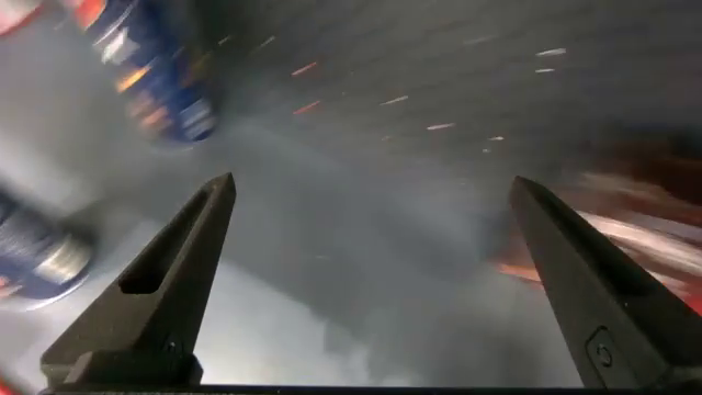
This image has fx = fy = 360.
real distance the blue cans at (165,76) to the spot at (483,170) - 0.291 meters
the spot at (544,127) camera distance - 0.277 meters
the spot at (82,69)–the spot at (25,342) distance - 0.319 meters
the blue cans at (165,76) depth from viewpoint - 0.296 meters
